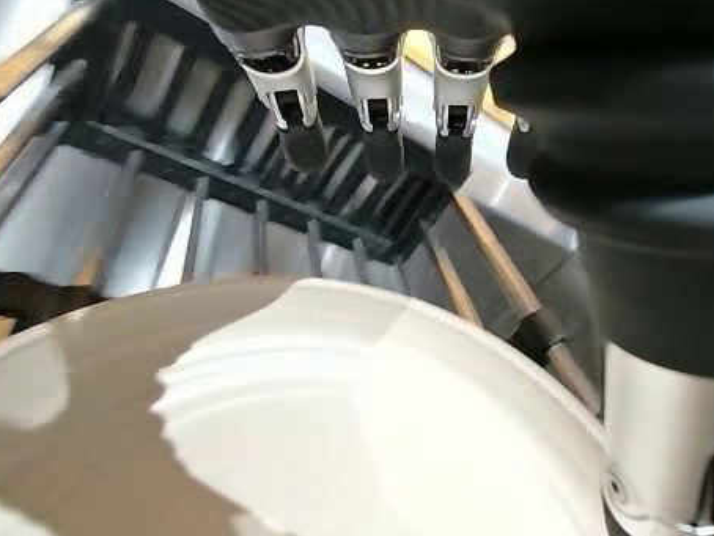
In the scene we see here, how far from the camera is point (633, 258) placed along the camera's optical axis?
0.181 ft

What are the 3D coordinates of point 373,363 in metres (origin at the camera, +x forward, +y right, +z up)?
(0.183, 0.006, -0.036)

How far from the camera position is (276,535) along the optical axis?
0.155 m

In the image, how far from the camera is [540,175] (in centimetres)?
6.2

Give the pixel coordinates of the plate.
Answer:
(381,484)

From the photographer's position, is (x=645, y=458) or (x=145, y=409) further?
(x=145, y=409)

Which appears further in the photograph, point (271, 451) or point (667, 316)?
point (271, 451)

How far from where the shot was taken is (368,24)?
0.081 m

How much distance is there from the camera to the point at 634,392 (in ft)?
0.214

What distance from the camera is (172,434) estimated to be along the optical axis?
163mm

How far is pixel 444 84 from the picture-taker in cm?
16.0

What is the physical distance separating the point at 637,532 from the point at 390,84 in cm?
14.8

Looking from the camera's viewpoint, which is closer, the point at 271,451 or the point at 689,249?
the point at 689,249

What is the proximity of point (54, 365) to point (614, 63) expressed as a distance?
0.484ft

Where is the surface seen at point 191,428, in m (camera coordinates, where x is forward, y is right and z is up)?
(0.165, -0.052, -0.051)

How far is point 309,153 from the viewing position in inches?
6.81
